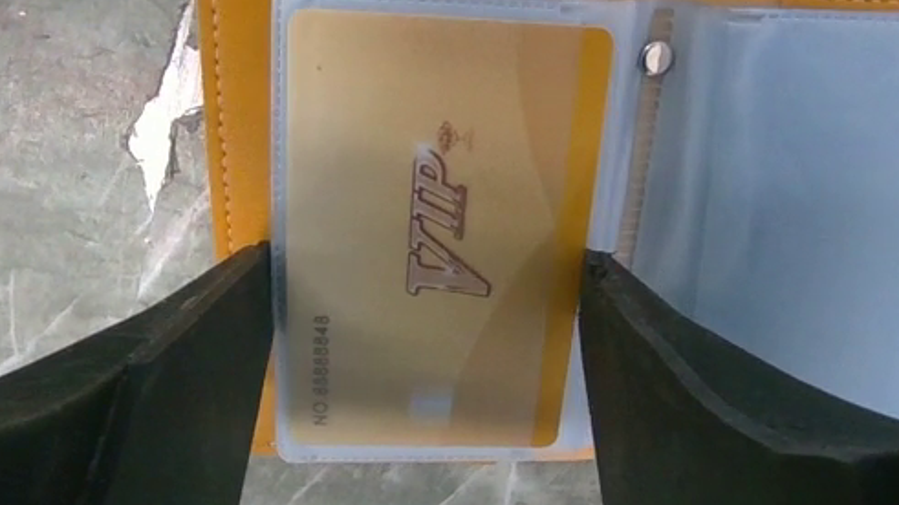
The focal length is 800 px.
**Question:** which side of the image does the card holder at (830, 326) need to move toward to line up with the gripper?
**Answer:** left

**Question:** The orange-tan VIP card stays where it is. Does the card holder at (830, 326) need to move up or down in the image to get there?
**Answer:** up

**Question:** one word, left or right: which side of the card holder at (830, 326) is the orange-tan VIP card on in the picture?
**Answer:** left

